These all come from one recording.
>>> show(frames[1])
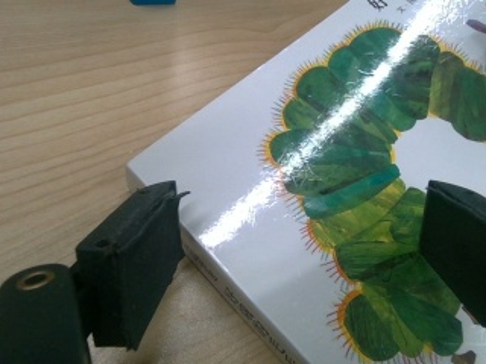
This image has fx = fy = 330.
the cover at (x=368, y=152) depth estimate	4 inches
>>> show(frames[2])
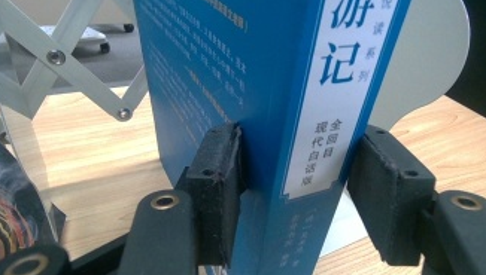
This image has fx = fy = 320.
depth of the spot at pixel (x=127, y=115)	10 inches
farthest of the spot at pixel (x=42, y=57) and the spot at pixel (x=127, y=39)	the spot at pixel (x=127, y=39)
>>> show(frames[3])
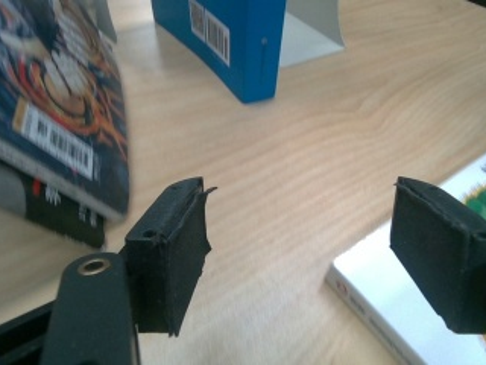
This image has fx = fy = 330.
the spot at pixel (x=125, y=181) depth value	7 inches
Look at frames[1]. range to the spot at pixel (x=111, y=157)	5 inches
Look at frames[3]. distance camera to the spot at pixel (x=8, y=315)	6 inches
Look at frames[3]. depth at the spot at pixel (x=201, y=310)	6 inches
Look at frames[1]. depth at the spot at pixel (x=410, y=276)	4 inches
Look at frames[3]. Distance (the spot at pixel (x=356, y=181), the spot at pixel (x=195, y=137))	4 inches
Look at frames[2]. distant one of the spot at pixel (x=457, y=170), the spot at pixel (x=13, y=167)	the spot at pixel (x=457, y=170)
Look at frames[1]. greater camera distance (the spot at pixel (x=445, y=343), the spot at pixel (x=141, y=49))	the spot at pixel (x=141, y=49)
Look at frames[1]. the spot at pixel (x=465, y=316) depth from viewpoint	3 inches
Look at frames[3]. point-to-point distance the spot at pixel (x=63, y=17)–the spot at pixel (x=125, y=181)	4 inches
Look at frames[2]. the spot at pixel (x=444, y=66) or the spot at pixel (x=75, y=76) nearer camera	the spot at pixel (x=444, y=66)
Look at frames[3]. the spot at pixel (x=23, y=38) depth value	6 inches
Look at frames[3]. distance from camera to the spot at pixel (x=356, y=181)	8 inches
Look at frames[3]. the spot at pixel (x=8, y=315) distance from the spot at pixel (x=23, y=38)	5 inches
